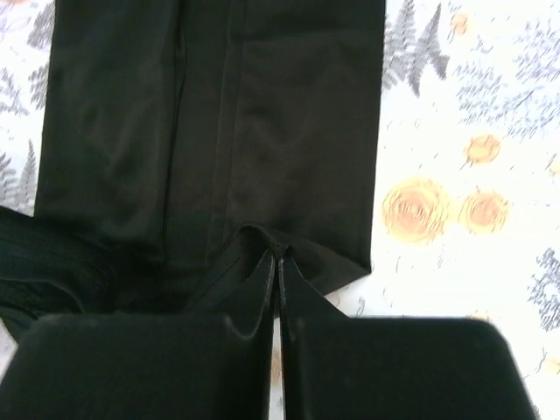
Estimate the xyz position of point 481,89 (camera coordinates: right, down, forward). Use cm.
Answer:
(12.5, -7.7, 21.2)

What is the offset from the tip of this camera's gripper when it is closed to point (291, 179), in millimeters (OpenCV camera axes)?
(9, -41, 70)

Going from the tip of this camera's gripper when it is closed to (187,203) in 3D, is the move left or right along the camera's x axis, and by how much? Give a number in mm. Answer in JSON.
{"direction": "left", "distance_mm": 61}

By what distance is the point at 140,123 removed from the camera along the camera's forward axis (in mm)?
228

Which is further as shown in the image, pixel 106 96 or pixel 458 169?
pixel 106 96

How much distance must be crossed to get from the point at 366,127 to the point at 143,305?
0.187 m

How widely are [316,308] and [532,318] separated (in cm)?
19.0

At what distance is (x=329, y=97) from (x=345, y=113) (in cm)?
1.4

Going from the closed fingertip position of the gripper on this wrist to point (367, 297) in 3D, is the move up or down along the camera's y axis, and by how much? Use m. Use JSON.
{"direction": "down", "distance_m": 0.034}

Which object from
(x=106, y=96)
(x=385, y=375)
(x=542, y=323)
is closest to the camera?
(x=385, y=375)

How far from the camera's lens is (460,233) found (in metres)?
0.211

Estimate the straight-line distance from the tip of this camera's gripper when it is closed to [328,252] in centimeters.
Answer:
6.9

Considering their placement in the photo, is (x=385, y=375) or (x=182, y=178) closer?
(x=385, y=375)

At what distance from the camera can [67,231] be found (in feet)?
0.801

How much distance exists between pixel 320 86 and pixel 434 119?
2.94 inches

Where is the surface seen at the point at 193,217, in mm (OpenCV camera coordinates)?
(-58, 2, 229)

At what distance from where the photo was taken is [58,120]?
0.245m

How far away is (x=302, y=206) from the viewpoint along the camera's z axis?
0.220 metres

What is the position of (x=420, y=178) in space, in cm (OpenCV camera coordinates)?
(8.8, -2.2, 21.5)

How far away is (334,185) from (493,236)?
102 millimetres

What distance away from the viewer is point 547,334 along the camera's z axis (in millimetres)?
203

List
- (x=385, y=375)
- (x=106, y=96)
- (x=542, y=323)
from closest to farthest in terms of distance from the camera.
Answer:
(x=385, y=375)
(x=542, y=323)
(x=106, y=96)

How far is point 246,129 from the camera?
0.224m

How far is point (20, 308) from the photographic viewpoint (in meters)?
0.219

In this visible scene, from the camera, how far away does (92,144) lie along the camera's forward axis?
0.237m

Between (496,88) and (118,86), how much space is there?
24.6cm
